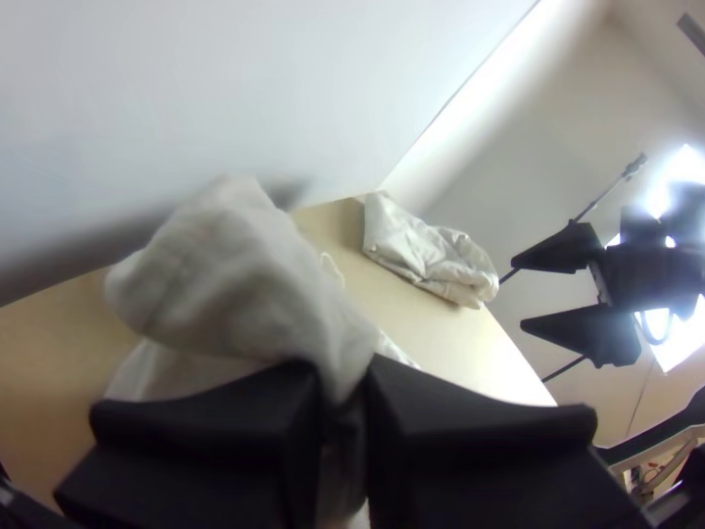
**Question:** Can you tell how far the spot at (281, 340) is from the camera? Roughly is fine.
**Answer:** Approx. 92 millimetres.

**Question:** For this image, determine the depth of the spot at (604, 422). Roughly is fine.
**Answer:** Approx. 1600 millimetres.

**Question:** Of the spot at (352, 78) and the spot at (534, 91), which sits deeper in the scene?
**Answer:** The spot at (534, 91).

